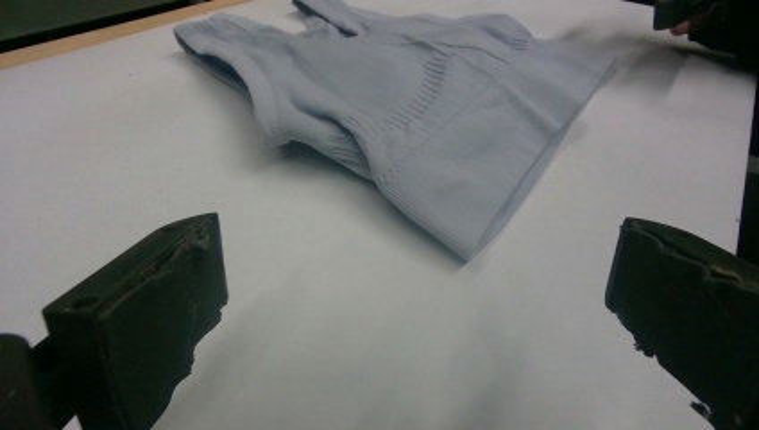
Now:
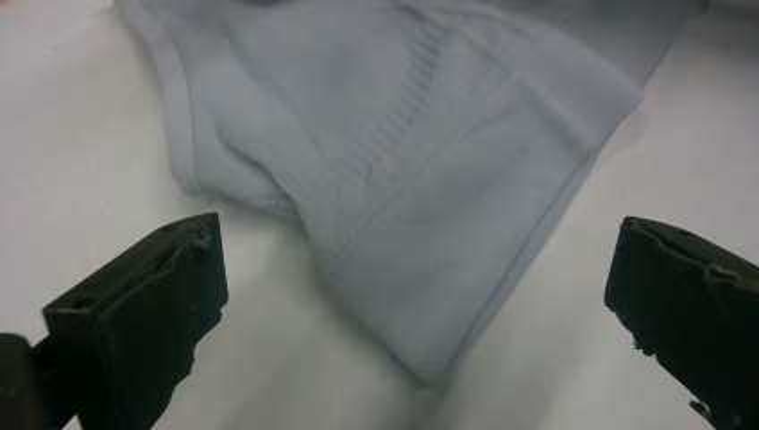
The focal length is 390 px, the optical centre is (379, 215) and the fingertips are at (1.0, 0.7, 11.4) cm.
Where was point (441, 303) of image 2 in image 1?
[466, 207]
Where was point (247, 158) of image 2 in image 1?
[318, 114]
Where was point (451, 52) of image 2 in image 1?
[454, 66]
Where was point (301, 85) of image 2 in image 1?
[349, 81]
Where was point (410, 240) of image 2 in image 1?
[440, 168]
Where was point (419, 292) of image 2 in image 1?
[449, 200]
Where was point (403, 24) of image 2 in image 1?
[417, 52]
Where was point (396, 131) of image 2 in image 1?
[421, 107]
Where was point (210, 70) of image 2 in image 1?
[280, 69]
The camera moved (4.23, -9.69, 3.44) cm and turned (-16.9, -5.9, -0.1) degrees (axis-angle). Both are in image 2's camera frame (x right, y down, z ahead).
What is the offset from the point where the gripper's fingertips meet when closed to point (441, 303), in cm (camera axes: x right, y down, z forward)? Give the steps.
Same point in image 1: (466, 207)
Lens distortion: small
With the camera's turn undone = (466, 207) rotated by (16.9, 5.9, 0.1) degrees = (516, 86)
Parallax in y = 86 − 303 = -217 px
Pixels from centre = 86 − 215 = -129 px
Depth = (focal length × move down − pixels from centre × move ahead) ÷ parallax = (390 × (-9.69) − (-129) × 3.44) ÷ (-217) = (-3779.1 − (-443.76)) ÷ (-217) = -3335.34 ÷ (-217) = 15.4 cm
Right of the camera = (x − centre x) × depth ÷ focal length = (441 − 379) × 15.4 ÷ 390 = 2.4 cm
Down from the camera = (y − centre y) × depth ÷ focal length = (303 − 215) × 15.4 ÷ 390 = 3.5 cm
Offset = (right, down, depth) − fingertips = (2.4, 3.5, 15.4) − (1.0, 0.7, 11.4) = (1.4, 2.8, 4.0) cm
Between the fingers? no
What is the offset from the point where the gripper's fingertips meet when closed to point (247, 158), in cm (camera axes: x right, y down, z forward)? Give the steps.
Same point in image 1: (318, 114)
Lens distortion: small
With the camera's turn undone = (318, 114) rotated by (16.9, 5.9, 0.1) degrees = (354, -21)
Parallax in y = -21 − 158 = -179 px
Pixels from centre = -21 − 215 = -236 px
Depth = (focal length × move down − pixels from centre × move ahead) ÷ parallax = (390 × (-9.69) − (-236) × 3.44) ÷ (-179) = (-3779.1 − (-811.84)) ÷ (-179) = -2967.26 ÷ (-179) = 16.6 cm
Right of the camera = (x − centre x) × depth ÷ focal length = (247 − 379) × 16.6 ÷ 390 = -5.6 cm
Down from the camera = (y − centre y) × depth ÷ focal length = (158 − 215) × 16.6 ÷ 390 = -2.4 cm
Offset = (right, down, depth) − fingertips = (-5.6, -2.4, 16.6) − (1.0, 0.7, 11.4) = (-6.6, -3.1, 5.2) cm
Between the fingers? no
